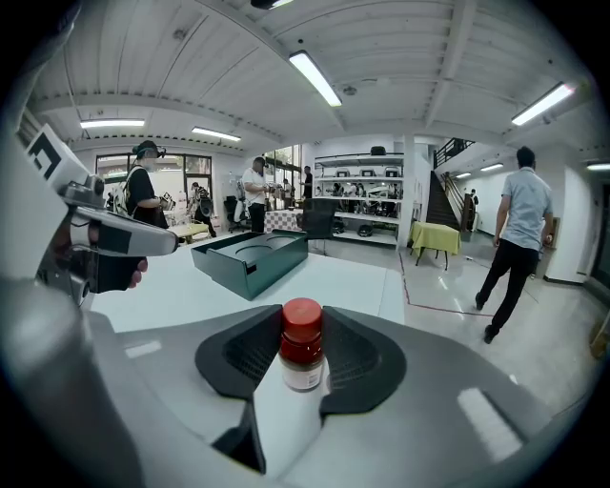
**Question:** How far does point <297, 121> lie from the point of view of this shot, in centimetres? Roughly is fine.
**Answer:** 294

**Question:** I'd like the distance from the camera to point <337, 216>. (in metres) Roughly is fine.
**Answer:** 3.63

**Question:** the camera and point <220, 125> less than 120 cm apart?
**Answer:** No

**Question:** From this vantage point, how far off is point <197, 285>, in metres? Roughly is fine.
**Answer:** 0.29

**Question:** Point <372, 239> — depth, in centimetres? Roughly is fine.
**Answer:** 293

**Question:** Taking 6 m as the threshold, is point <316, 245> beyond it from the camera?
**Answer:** No

